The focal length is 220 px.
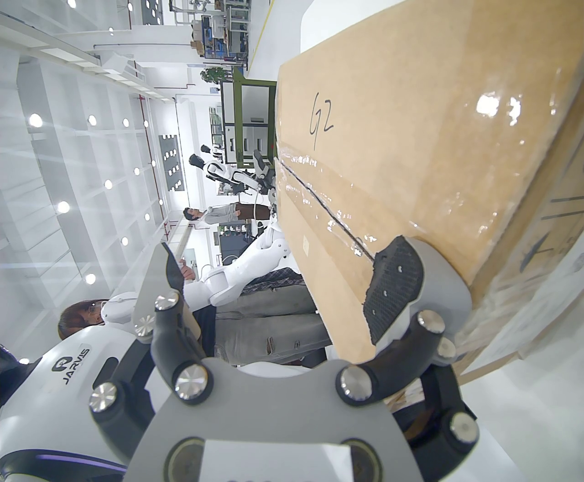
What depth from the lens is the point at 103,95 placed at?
505.4cm

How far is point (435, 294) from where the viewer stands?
2.79 inches

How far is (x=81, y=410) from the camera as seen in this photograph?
1.054 feet

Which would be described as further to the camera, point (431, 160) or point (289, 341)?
point (289, 341)

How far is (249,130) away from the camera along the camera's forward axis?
192.4cm

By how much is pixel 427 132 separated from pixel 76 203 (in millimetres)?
5935

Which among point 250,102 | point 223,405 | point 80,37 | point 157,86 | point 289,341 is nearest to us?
point 223,405

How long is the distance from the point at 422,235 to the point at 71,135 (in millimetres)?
6315

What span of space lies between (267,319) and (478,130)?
0.999m

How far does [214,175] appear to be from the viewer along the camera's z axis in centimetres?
308.6

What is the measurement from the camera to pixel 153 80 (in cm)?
606.9

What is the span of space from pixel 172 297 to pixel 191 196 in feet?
24.125

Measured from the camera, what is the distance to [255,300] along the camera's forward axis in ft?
3.181

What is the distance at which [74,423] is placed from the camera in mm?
306

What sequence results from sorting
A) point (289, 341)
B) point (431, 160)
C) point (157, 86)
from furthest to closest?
point (157, 86) > point (289, 341) > point (431, 160)

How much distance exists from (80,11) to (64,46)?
119.2 centimetres

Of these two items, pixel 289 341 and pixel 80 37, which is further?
pixel 80 37

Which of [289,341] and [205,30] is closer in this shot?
[289,341]

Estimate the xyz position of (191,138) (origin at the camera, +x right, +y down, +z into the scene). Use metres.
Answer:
(-2.745, -2.805, 6.437)

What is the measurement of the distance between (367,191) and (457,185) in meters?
0.050

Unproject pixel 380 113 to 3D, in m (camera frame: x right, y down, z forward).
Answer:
(0.047, -0.057, 0.102)

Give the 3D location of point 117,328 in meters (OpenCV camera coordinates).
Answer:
(-0.387, 0.224, 0.492)

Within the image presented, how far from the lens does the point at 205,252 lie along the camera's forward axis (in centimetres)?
650.9
